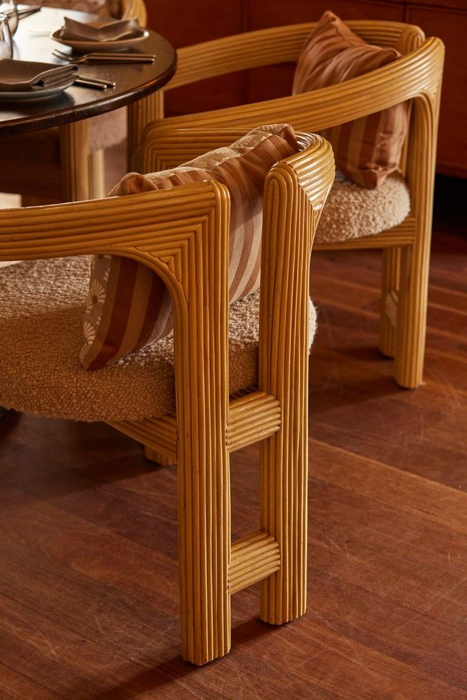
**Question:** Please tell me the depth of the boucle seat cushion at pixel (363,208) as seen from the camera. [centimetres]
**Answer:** 308.4 centimetres

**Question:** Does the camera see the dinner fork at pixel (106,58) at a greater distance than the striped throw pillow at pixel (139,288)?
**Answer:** yes

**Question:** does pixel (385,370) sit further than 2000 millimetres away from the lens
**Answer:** yes

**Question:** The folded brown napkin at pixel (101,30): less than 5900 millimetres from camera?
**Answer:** yes

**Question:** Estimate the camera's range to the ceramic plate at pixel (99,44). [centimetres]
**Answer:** 299.6 centimetres

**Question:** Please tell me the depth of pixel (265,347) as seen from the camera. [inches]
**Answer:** 96.7 inches

